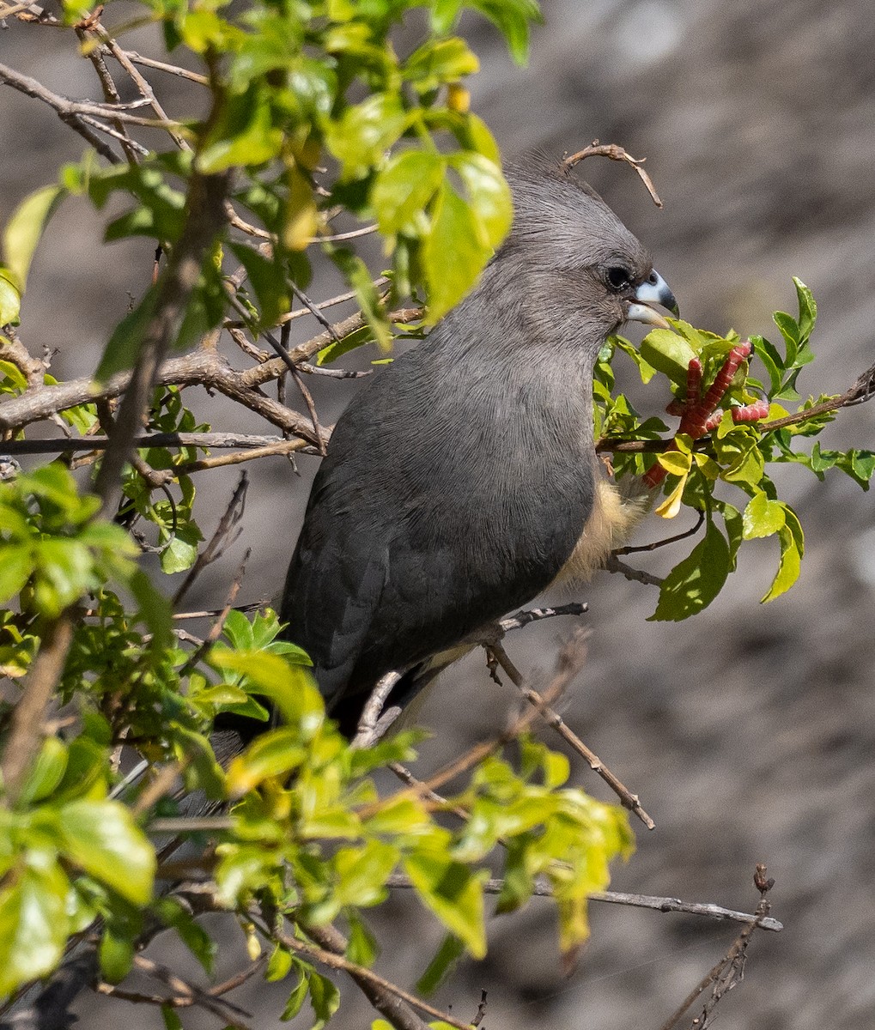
(1) Determine the distance from the bird near (473, 457) to the bare branch near (629, 900).
Solution: 4.9 inches
(2) Does the bare branch near (629, 900) sit beyond the 20 inches mark from the camera? Write 1 for yes and 0 for no.
Solution: 0
(3) Between the point at (834, 715) and the dry twig near (567, 735), how far is it?
Solution: 7.4 inches
(4) Work out how far the point at (610, 487) is from the camera's viewpoint.
Solution: 17.0 inches
(5) Of the point at (674, 660) and the dry twig near (567, 735), which has the smaller depth?
Solution: the dry twig near (567, 735)
(6) depth of the bird near (473, 457)
Solution: 15.8 inches
